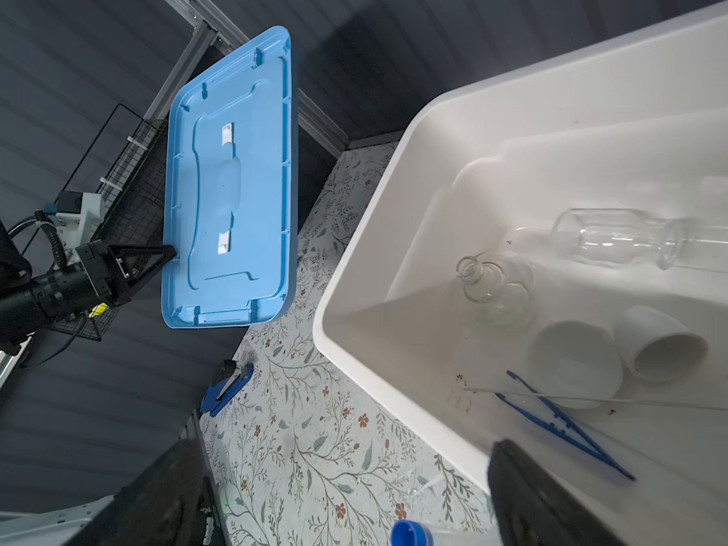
[request] Is the camera more than 47 centimetres away from the surface at (698, 455)?
[reply] No.
[request] Judging by depth only, is the surface at (340, 466) nearer to the viewer than the thin rod at pixel (710, 407)?
[reply] No.
[request] How far is the surface at (252, 69) from me, looking through this camera? Roughly is fine.
[reply] ~42 centimetres.
[request] Need the camera-distance difference: the surface at (501, 197) minus the surface at (647, 392). Roughly is fine.
[reply] ~11 centimetres.
[request] From the thin rod at pixel (710, 407), how far is the surface at (252, 69)? Roughly is fine.
[reply] ~53 centimetres.
[request] Hey, which is nearer the camera, the surface at (206, 454) or the surface at (157, 515)?
[reply] The surface at (157, 515).
[request] Roughly how far is the surface at (206, 454) from the surface at (698, 455) in the actual scene? Roughly is fine.
[reply] ~74 centimetres.
